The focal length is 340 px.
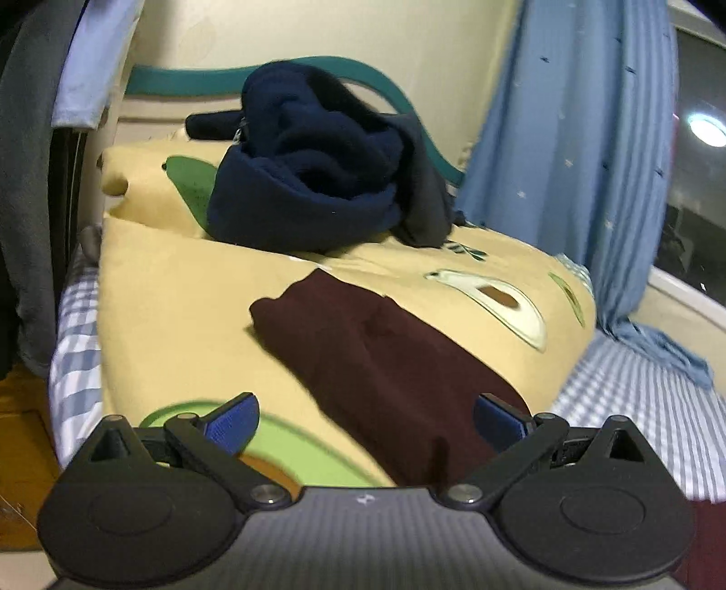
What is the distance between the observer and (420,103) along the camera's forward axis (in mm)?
1076

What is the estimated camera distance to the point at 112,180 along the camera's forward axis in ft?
0.929

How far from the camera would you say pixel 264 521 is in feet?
0.165

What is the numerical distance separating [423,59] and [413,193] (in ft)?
3.189

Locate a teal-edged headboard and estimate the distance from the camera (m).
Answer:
(190, 75), 0.635 m

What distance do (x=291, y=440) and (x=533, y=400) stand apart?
23.9cm

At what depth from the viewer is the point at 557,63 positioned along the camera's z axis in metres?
0.974

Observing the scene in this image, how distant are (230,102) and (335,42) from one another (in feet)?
1.220

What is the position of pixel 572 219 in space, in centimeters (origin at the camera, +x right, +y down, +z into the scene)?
(77.9, -36.2, 108.1)

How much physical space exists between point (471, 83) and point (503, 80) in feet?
0.548

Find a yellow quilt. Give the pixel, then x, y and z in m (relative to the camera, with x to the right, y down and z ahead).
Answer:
[181,317], at (-0.110, 0.002, 0.176)

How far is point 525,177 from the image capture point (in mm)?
1216

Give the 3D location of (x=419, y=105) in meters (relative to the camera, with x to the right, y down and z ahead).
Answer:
(0.190, -0.783, 1.079)

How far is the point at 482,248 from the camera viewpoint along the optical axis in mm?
525

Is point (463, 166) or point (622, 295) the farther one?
point (463, 166)

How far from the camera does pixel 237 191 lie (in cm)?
26.3

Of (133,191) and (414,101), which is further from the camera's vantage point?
(414,101)

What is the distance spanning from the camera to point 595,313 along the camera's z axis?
2.161ft

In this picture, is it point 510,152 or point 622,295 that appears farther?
point 510,152
